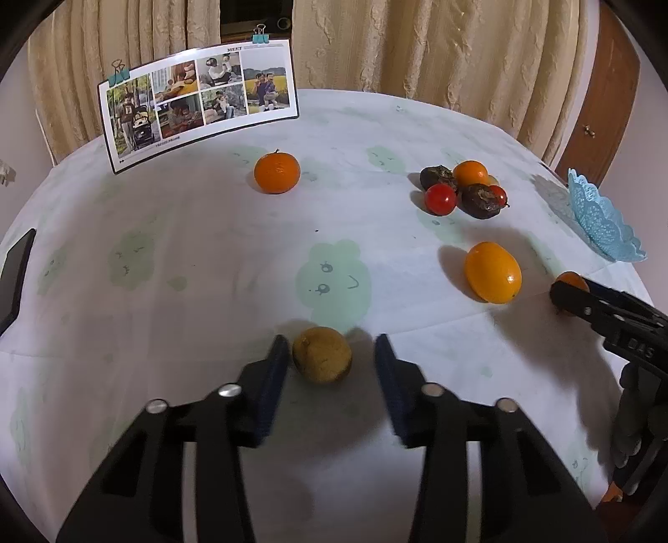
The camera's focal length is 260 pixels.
The physical width of the dull yellow fruit @ <321, 353> comes out to 25 millimeters.
The depth at the smooth orange @ <277, 170> is 190 millimeters.
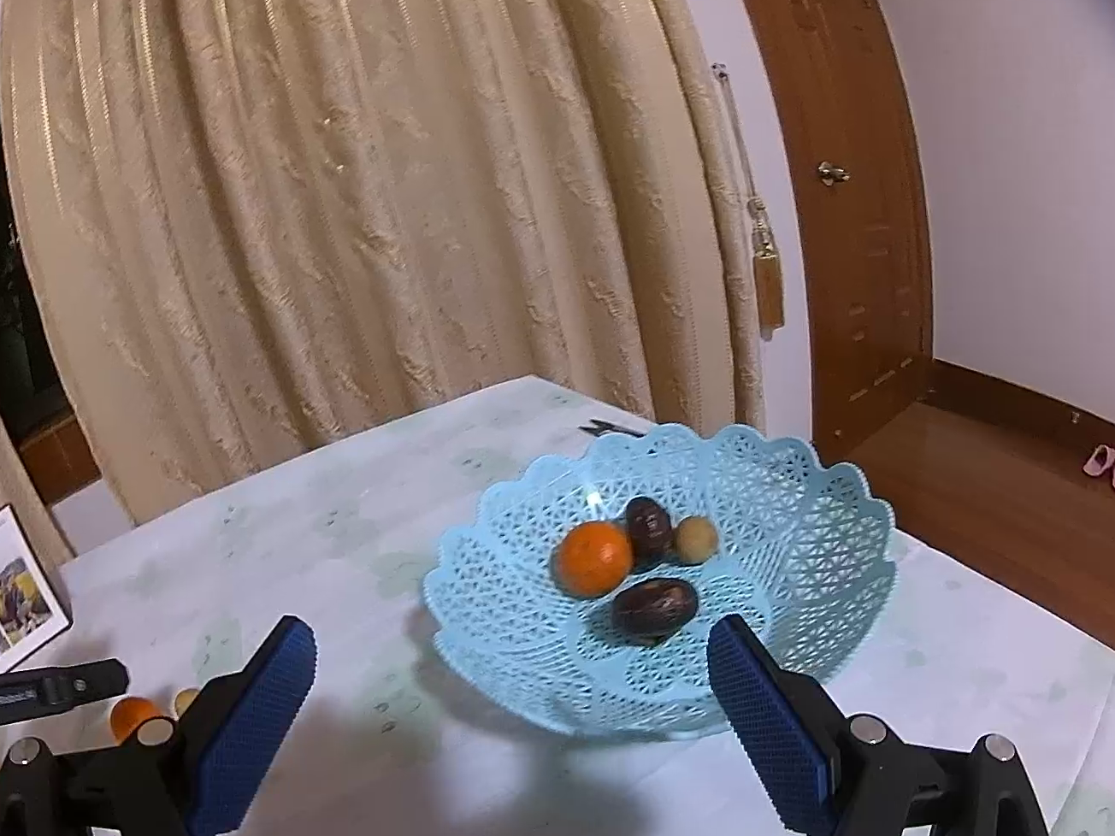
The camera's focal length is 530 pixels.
The physical width of the small orange @ <595, 553> comes out to 40 millimeters.
The depth at the blue basket @ <799, 565> is 233 millimeters.
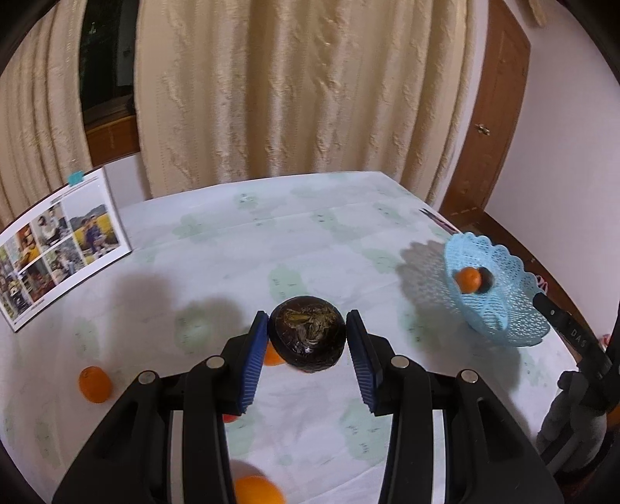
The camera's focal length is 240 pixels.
The physical width of the dark brown round fruit @ <306, 331> comes out to 40 millimeters.
The depth at the dark brown round fruit @ <306, 331> is 105 millimeters.
